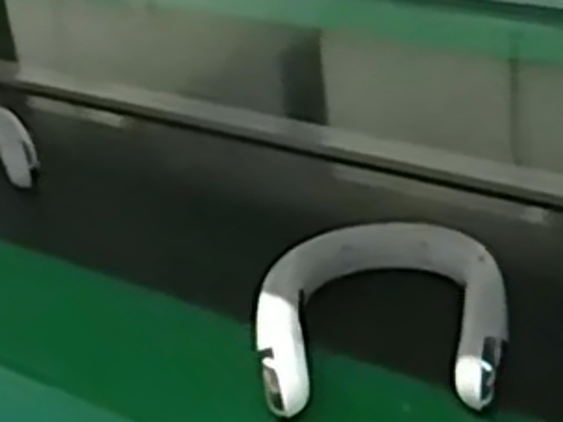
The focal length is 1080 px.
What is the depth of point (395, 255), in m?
0.851
